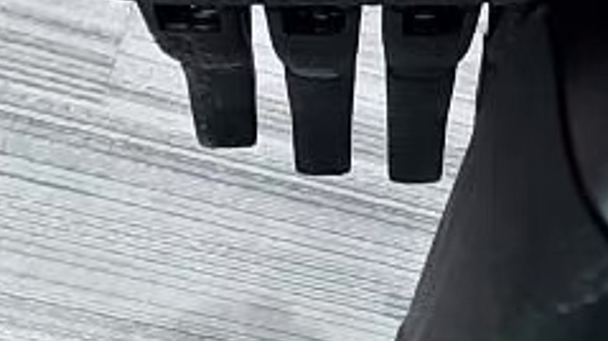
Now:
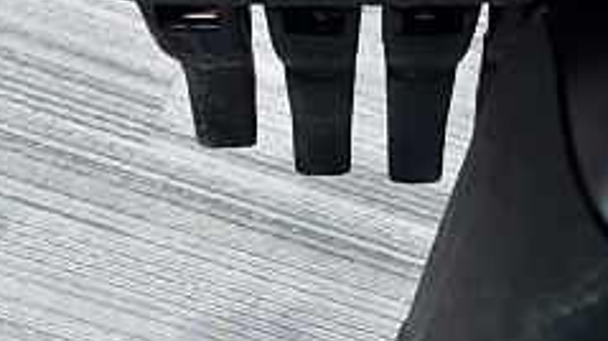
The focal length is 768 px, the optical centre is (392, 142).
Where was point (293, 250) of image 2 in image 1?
[261, 199]
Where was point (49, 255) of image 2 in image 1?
[14, 220]
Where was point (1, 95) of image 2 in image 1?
out of view
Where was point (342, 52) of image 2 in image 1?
on the gripper
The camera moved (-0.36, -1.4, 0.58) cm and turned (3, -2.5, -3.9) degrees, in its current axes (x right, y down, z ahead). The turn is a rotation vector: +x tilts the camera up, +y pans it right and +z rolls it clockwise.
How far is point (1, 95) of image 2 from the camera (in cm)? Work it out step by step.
Same point in image 1: out of view, so can't triangulate
Depth by eye ~ 57.6 cm
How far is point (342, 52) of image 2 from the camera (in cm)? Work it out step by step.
Same point in image 1: it moves with the camera, so can't triangulate
Depth by eye ~ 14.3 cm
